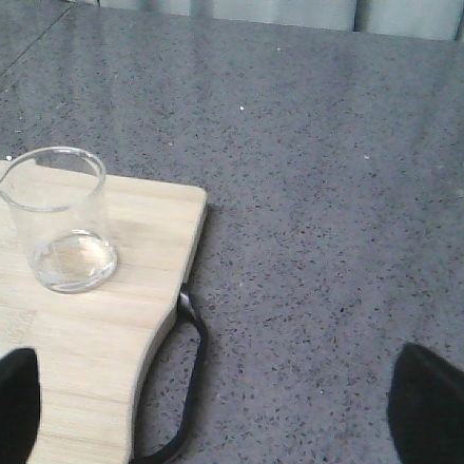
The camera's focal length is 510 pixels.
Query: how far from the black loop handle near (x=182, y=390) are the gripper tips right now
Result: 139 millimetres away.
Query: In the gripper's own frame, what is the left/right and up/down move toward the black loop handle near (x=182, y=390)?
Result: Move 19 millimetres left and 84 millimetres down.
